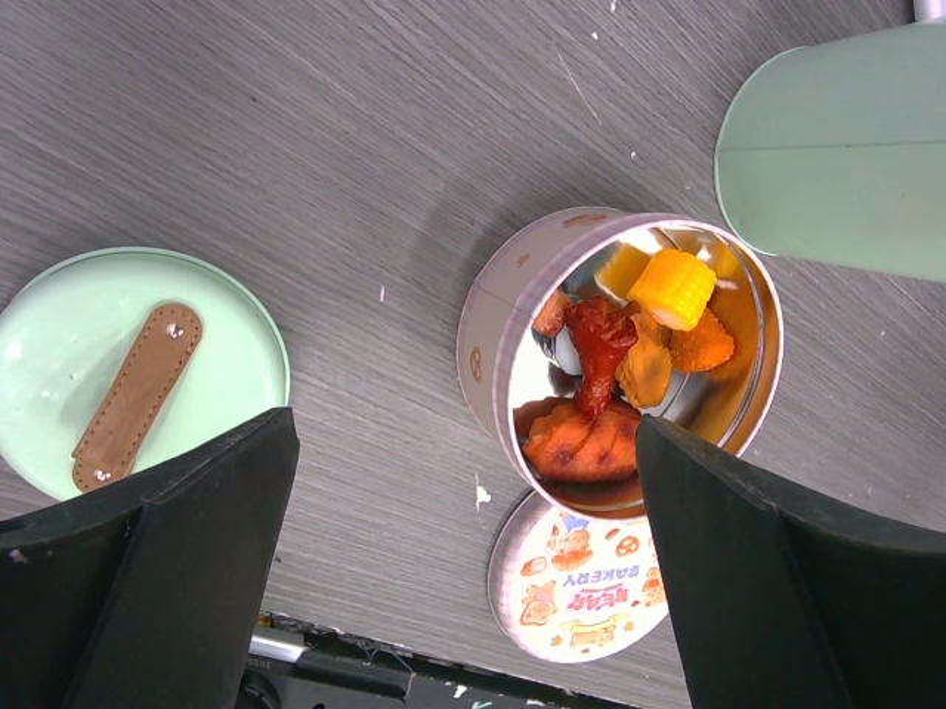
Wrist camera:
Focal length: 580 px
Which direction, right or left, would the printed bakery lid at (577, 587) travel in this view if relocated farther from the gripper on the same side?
right
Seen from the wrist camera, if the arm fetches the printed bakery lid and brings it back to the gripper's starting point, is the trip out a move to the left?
no
